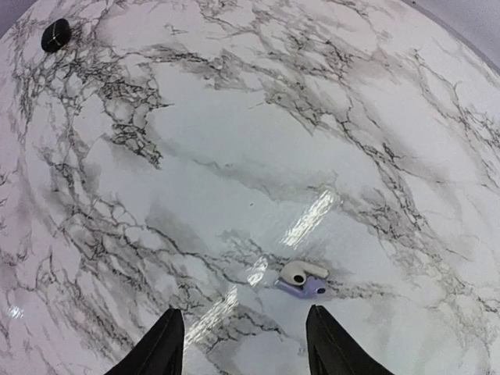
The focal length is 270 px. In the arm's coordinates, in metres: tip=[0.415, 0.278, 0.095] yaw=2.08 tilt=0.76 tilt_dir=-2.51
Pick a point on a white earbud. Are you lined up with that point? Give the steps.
White earbud: at (294, 273)
Going straight down, the gripper lands at: (259, 297)
Gap right in the image ~ 0.023 m
Gap up in the image ~ 0.017 m
Image right, in the arm's axes = (cos(yaw), sin(yaw)) = (cos(2.08), sin(2.08)) = (-0.487, 0.873)
Image up, in the arm's axes = (-sin(yaw), cos(yaw)) = (-0.873, -0.487)
Move = gap right * image right + gap up * image up = 0.023 * (-0.487, 0.873) + 0.017 * (-0.873, -0.487) = (-0.026, 0.012) m
Goal = tip + move = (0.415, 0.278) + (-0.026, 0.012) = (0.389, 0.290) m
Length of the move = sqrt((-0.026)**2 + 0.012**2) = 0.029 m
Lined up (within 0.02 m)? 0.029 >= 0.02, so no
